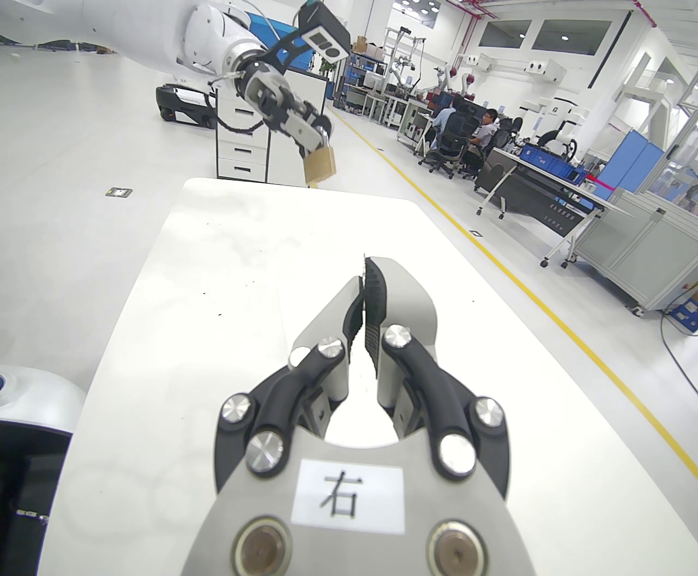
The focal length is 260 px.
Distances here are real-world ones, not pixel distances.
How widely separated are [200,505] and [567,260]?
3420 millimetres

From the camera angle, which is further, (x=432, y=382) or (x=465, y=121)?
(x=465, y=121)

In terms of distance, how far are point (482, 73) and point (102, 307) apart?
8.23 meters

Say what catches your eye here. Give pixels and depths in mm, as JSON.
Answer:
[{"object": "lock", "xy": [320, 164], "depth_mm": 304}]

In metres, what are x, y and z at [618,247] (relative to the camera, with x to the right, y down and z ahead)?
(2.652, -0.248, 2.379)

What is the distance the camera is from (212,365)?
27.4 cm

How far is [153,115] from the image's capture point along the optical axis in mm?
2713

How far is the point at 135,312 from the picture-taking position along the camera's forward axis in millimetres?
300

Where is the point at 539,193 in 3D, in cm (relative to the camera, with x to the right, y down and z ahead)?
(204.3, -85.4, 270.4)

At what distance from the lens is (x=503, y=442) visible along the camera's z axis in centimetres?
6.1

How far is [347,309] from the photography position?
10.4 centimetres

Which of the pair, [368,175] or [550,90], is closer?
[368,175]

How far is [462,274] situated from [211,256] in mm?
468

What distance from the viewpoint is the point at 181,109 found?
2.59 m

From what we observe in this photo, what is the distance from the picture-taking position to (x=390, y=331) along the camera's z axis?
86 millimetres

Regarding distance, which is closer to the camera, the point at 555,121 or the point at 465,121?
the point at 555,121

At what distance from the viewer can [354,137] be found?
472.3cm

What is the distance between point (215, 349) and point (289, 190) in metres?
0.47
